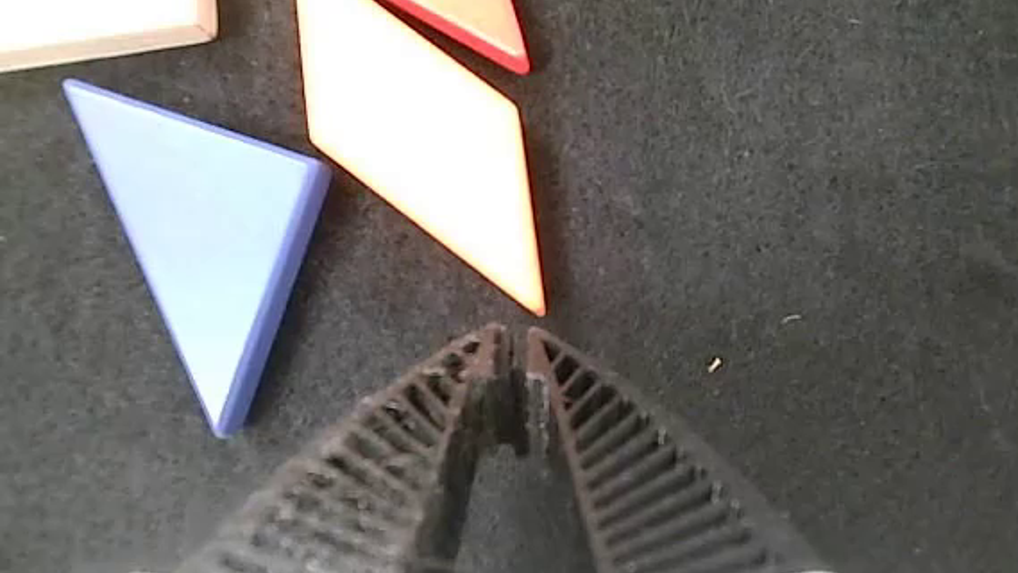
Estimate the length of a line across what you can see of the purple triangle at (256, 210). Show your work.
Real size ≈ 3.3 cm
Opposite edges: (138, 263), (329, 178)
Size in pixels = √((329 - 138)² + (263 - 178)²) = 209 px
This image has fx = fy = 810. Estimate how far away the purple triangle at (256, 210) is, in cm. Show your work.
Distance from the camera = focal length × real size / size in pixels = 810 × 3.3 / 209 = 12.8 cm
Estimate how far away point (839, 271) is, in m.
0.14
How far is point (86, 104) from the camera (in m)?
0.14
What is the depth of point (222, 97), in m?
0.14
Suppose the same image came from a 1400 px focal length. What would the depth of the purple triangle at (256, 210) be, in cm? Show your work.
Distance from the camera = focal length × real size / size in pixels = 1400 × 3.3 / 209 = 22.1 cm
